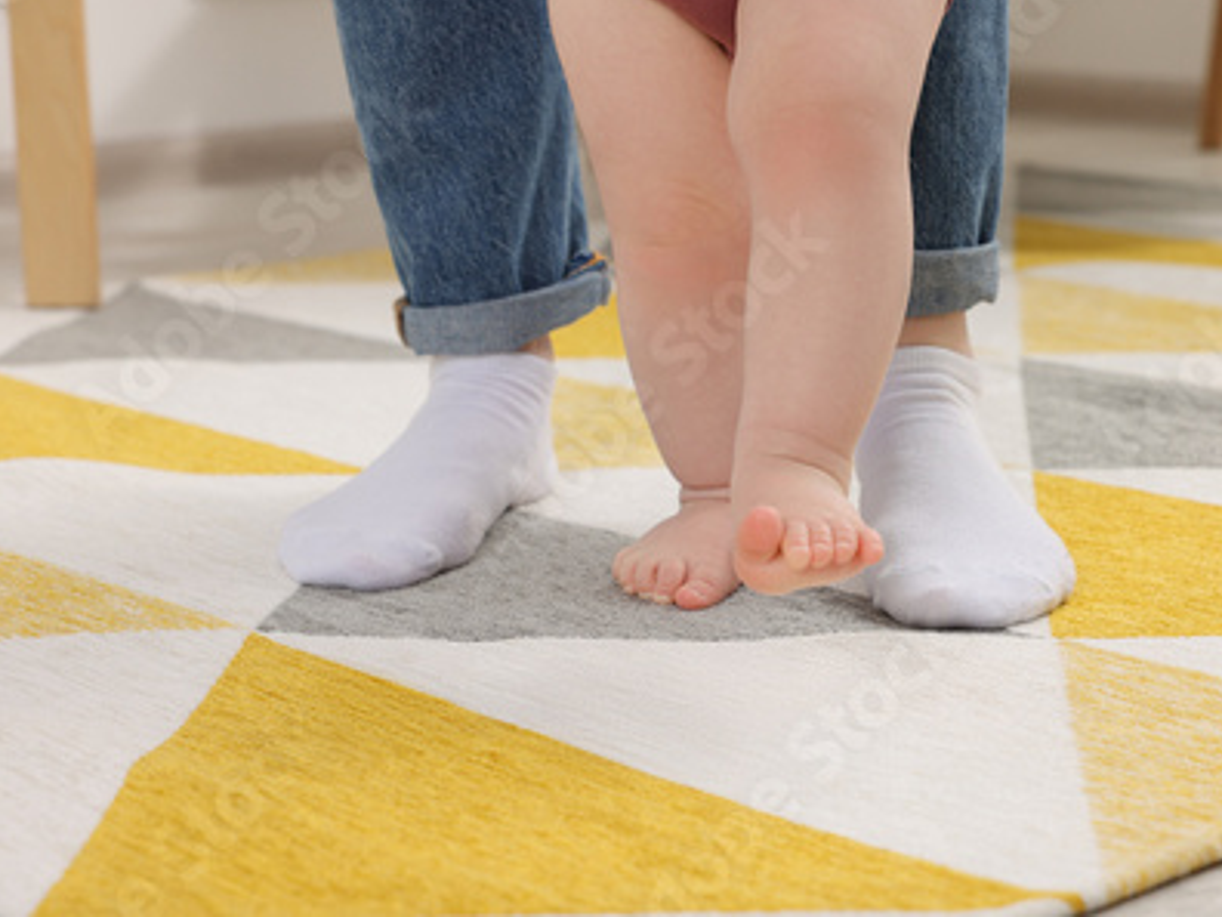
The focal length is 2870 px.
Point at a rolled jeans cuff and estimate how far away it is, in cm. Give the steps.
Location: (504, 316)
Endpoints: (399, 338), (609, 288)
Size in the image = sqrt((609 - 399)^2 + (338 - 288)^2) = 216 px
Physical size ≈ 12.2 cm
Distance from the camera = focal length * physical size / size in the image = 2870 * 12.2 / 216 = 162.1 cm
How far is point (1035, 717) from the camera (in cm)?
128.3
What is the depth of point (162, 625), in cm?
140.9
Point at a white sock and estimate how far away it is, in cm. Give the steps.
Location: (433, 480)
Endpoints: (303, 582), (553, 378)
Size in the image = sqrt((553 - 303)^2 + (582 - 378)^2) = 323 px
Physical size ≈ 17.4 cm
Distance from the camera = focal length * physical size / size in the image = 2870 * 17.4 / 323 = 154.6 cm
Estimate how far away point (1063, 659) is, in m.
1.353
